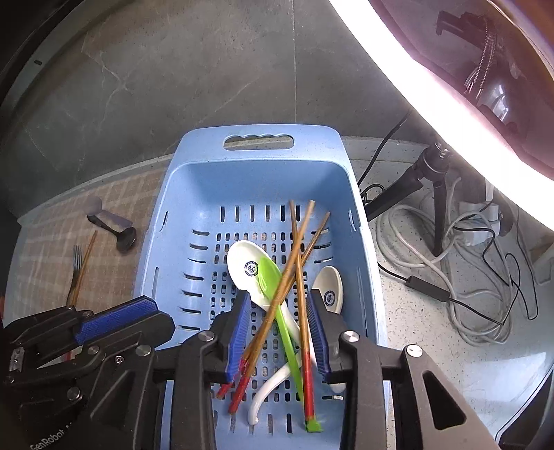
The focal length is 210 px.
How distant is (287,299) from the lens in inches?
7.75

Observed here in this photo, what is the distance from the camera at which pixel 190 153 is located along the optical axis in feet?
0.624

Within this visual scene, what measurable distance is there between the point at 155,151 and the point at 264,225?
0.902 feet

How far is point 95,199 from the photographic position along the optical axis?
253mm

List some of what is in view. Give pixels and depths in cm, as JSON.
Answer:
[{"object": "white spoon", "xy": [246, 267], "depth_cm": 19.3}, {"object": "tripod", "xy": [436, 194], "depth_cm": 17.2}, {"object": "green spoon", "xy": [274, 280], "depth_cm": 19.2}, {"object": "blue perforated basket", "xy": [312, 138], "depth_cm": 19.9}]

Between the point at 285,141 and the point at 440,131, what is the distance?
5.79 inches

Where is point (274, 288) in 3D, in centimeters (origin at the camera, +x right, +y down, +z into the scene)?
(-0.3, 4.3, 19.1)

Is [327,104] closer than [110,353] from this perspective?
No

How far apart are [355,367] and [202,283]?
0.177 meters

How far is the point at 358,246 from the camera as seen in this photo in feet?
0.505

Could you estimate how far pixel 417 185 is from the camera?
0.168m

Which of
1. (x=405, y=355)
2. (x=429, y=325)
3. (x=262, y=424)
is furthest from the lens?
(x=429, y=325)

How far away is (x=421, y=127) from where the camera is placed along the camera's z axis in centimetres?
28.0

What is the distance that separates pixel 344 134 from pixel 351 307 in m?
0.291

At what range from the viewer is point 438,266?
0.776ft

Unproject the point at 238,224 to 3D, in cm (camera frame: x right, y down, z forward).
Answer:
(-4.4, -1.8, 23.7)

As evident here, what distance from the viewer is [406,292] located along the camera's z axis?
0.242 meters

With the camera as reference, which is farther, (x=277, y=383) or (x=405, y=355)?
(x=277, y=383)
